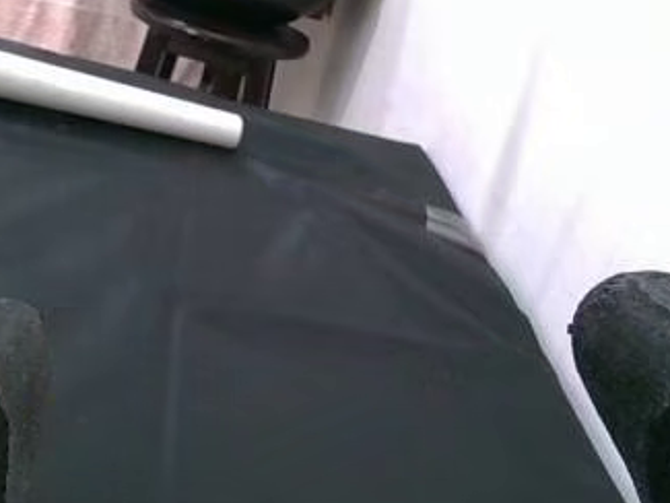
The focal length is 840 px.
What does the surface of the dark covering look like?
It is mostly plain, with faint creases and wrinkles running across it.
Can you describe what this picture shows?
A surface with a dark, creased covering lies beside a white wall, with a white cylindrical roll or tube on it, a dark stool beyond it, and dark gripper fingers at the left and right edges.
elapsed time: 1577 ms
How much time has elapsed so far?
1577 ms
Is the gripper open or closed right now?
The gripper is open, with its fingers wide apart.
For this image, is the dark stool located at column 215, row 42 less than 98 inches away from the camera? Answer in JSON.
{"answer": true}
